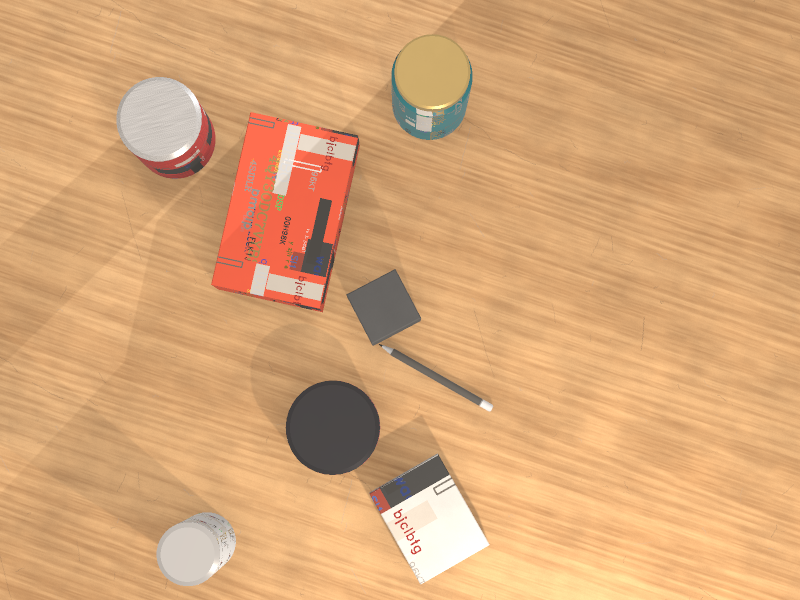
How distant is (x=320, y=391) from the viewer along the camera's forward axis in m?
1.404

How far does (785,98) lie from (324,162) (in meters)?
0.438

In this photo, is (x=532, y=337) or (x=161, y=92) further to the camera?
(x=532, y=337)

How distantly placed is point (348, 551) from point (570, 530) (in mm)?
205

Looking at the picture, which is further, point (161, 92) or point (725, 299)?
point (725, 299)

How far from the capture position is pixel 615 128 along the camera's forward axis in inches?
57.33

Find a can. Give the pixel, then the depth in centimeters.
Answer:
(332, 427), 140.2 centimeters

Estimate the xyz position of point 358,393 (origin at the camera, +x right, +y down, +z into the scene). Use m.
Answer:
(-0.037, 0.084, 1.404)

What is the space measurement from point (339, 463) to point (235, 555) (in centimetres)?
13.3

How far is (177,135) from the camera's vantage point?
1.344m

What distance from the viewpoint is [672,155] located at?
1.454m

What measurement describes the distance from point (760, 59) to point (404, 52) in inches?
14.34

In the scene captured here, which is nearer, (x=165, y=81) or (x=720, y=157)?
(x=165, y=81)

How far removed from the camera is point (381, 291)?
4.577ft

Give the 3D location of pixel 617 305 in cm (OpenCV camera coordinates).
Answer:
(20.2, 0.5, 144.4)

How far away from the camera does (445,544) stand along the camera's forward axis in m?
1.402

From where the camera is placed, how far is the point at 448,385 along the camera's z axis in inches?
56.39

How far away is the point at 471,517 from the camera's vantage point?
140.4cm
